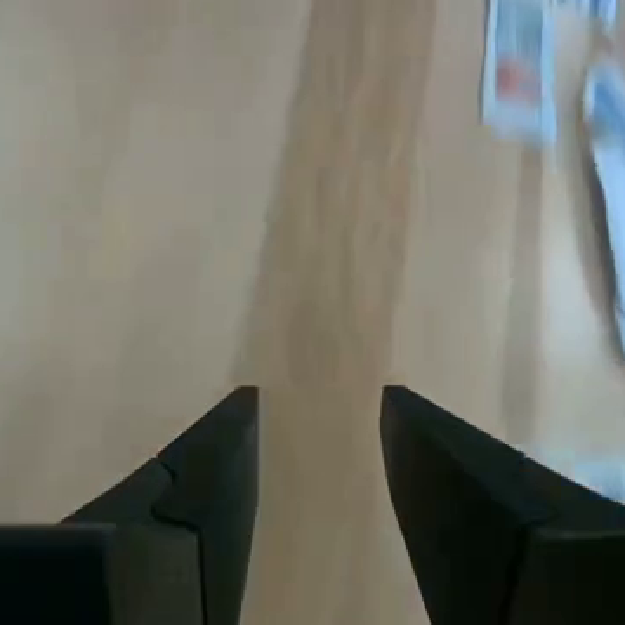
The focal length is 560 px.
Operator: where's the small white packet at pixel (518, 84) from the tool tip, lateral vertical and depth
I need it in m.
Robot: right by 0.082 / up by 0.066 / forward by 0.132
